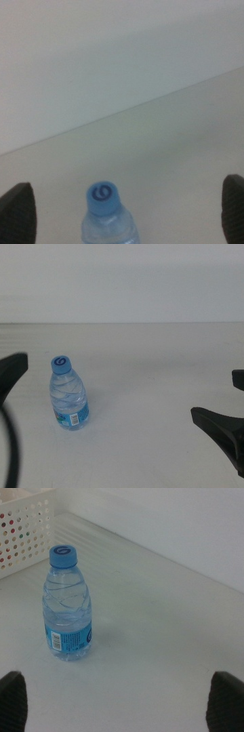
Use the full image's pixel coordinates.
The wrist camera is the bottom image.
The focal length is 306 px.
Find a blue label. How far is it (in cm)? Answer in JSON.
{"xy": [67, 637], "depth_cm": 39.7}
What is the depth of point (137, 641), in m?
0.472
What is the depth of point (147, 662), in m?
0.440
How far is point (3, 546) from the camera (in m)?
0.546
